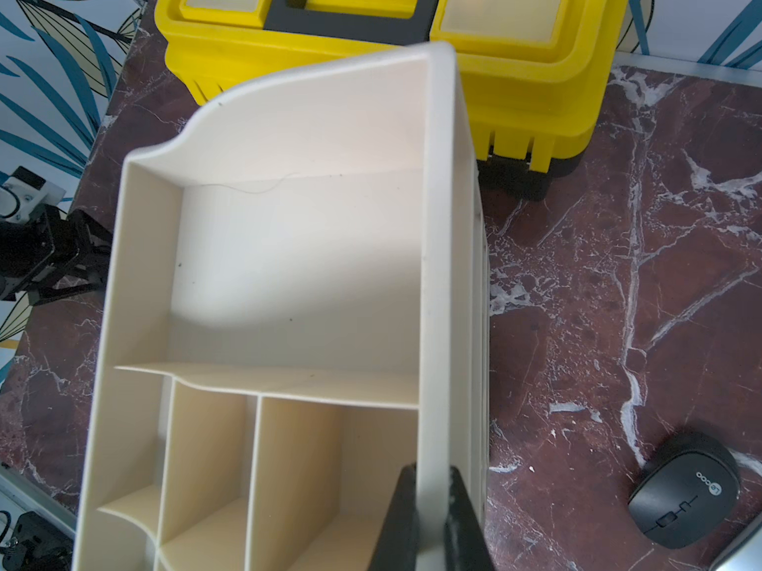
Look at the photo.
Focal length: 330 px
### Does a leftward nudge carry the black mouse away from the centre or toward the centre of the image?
toward the centre

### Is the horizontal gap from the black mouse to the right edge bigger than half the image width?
no

